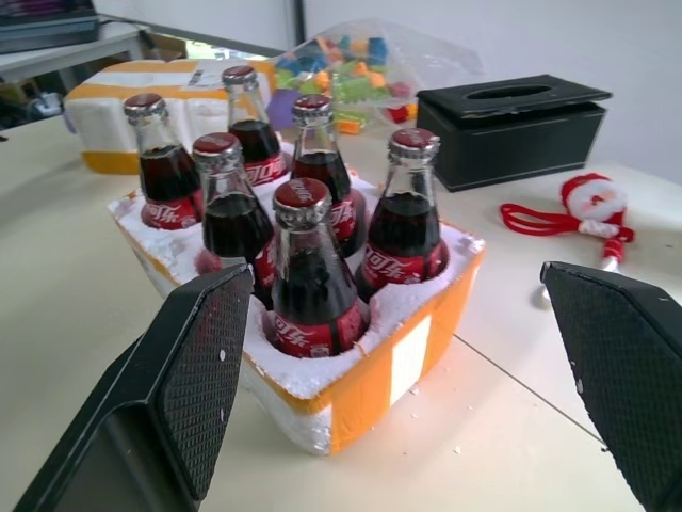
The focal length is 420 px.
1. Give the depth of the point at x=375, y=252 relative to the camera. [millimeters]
265
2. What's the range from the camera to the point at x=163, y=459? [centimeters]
6.1
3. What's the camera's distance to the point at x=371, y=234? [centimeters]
26.6
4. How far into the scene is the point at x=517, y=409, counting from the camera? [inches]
11.9
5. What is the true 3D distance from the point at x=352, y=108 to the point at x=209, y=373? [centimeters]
60.1
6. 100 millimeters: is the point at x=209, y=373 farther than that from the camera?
no
